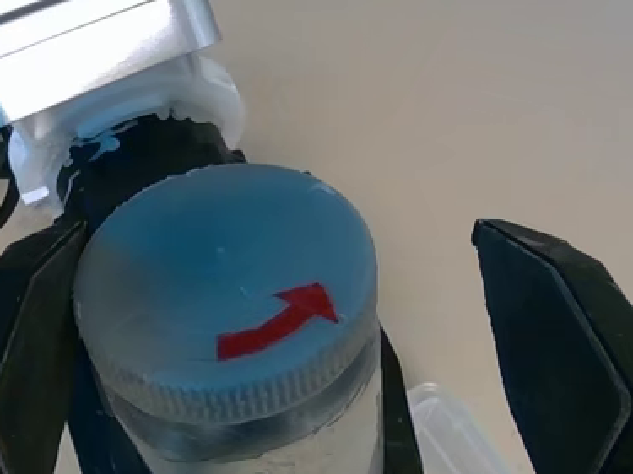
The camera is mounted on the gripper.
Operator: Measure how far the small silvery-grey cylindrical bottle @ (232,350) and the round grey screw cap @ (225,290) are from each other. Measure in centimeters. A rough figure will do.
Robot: Roughly 1 centimeter
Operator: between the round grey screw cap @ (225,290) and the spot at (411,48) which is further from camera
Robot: The spot at (411,48)
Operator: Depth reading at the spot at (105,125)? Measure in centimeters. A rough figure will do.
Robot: Roughly 16 centimeters
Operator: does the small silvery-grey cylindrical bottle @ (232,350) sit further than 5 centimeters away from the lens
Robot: Yep
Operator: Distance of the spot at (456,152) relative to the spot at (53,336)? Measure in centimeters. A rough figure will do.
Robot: Roughly 30 centimeters
